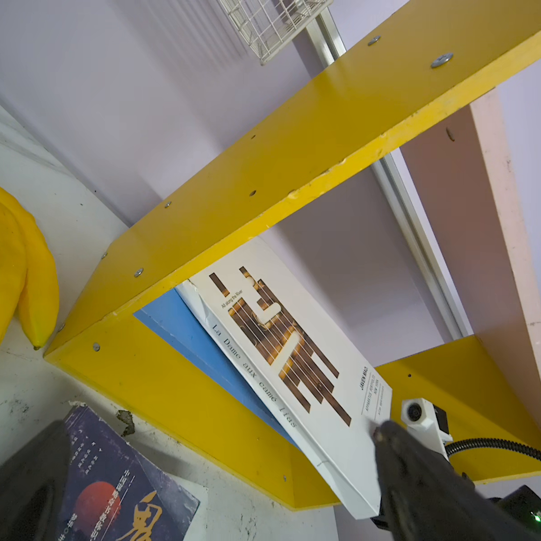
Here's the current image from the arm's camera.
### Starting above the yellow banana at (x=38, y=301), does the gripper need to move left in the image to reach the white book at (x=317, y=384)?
no

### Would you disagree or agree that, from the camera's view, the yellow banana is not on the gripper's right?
agree

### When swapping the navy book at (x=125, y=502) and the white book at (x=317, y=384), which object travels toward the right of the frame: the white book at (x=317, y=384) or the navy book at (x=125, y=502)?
the navy book

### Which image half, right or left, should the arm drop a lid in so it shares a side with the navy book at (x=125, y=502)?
left

